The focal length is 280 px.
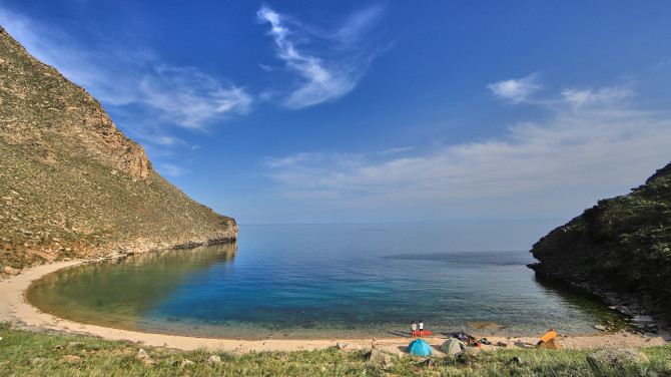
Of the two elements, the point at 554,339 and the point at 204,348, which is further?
the point at 554,339

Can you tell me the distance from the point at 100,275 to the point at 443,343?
5481cm

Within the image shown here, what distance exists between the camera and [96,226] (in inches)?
2635

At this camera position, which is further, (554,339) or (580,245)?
(580,245)

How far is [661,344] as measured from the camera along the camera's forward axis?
71.3 ft

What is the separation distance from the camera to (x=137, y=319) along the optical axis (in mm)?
27953

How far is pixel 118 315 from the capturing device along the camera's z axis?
28875 millimetres

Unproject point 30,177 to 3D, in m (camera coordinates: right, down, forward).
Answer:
(-66.88, -2.31, 60.56)

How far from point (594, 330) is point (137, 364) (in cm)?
3682

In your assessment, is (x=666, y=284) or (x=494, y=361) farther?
(x=666, y=284)

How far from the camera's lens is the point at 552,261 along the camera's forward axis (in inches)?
2263

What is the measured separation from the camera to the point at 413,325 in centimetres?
2484

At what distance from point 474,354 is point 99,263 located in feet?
239

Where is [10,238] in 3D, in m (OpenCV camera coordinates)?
(-53.29, 8.13, 45.28)

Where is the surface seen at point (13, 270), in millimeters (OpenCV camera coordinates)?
(-47145, 11951, 40438)

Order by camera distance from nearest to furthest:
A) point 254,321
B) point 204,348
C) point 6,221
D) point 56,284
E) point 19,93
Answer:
point 204,348 < point 254,321 < point 56,284 < point 6,221 < point 19,93

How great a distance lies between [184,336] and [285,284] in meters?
23.3

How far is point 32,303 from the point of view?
30062mm

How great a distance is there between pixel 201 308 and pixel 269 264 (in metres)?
38.4

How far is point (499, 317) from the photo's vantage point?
30.5 m

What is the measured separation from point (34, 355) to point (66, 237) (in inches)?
2413

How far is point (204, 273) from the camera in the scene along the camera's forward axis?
55438 millimetres

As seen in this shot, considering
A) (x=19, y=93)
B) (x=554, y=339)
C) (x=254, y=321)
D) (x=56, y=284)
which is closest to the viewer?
(x=554, y=339)
